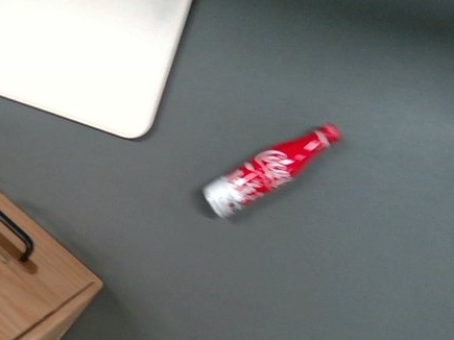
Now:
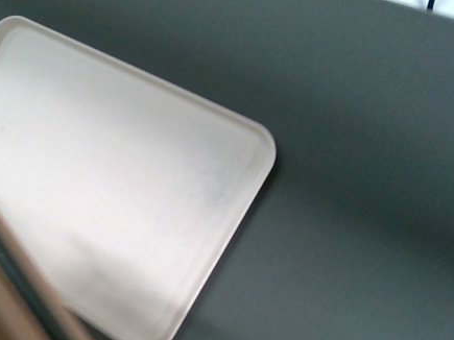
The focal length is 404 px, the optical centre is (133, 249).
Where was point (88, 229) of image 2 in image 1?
[75, 56]
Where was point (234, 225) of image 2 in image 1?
[179, 24]
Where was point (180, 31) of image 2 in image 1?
out of view
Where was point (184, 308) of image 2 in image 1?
[157, 97]
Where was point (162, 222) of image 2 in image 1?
[128, 35]
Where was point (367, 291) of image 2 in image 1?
[277, 50]
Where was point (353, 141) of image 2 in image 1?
out of view
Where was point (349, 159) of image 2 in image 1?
out of view
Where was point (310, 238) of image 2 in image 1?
[233, 20]
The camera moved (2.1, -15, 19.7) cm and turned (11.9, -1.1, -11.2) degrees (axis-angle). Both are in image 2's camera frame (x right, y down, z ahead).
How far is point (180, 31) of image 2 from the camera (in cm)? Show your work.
Same point in image 1: out of view, so can't triangulate
Depth ≈ 42.7 cm
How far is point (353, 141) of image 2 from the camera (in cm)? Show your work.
Same point in image 1: out of view, so can't triangulate
Depth ≈ 38.1 cm
